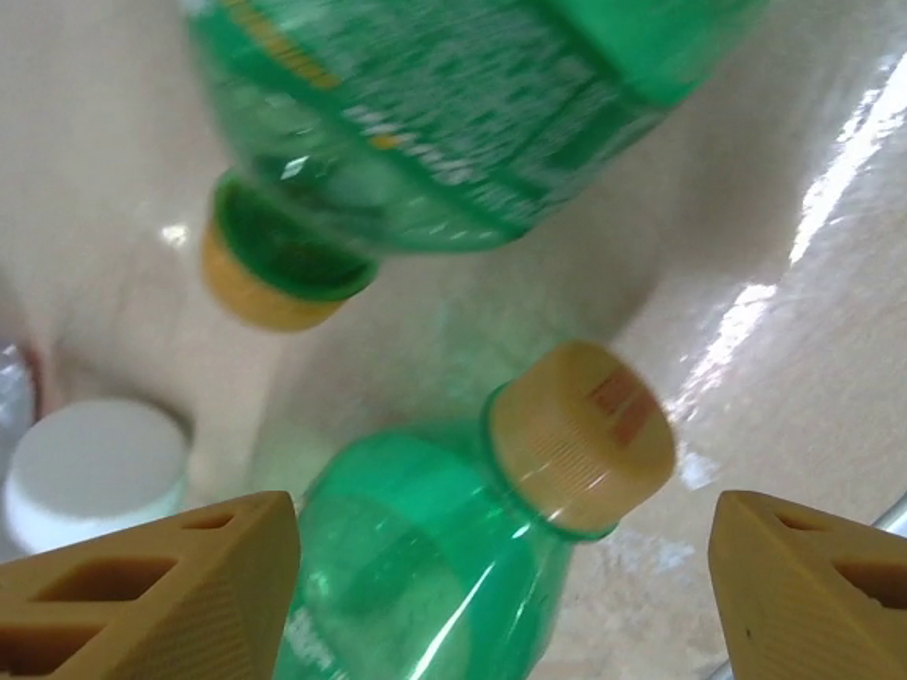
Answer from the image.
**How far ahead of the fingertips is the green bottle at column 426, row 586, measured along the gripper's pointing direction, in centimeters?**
0.7 cm

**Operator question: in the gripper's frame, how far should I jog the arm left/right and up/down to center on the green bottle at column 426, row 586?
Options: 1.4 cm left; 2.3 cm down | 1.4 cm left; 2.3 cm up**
1.4 cm left; 2.3 cm down

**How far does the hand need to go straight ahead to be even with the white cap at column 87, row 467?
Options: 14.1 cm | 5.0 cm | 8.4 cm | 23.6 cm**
5.0 cm

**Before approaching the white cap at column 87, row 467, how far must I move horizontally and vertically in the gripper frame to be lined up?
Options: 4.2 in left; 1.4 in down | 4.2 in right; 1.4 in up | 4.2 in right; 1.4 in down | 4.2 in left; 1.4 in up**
4.2 in left; 1.4 in down

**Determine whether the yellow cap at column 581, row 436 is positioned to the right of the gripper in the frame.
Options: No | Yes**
Yes

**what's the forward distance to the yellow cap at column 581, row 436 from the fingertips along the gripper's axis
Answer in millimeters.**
9 mm

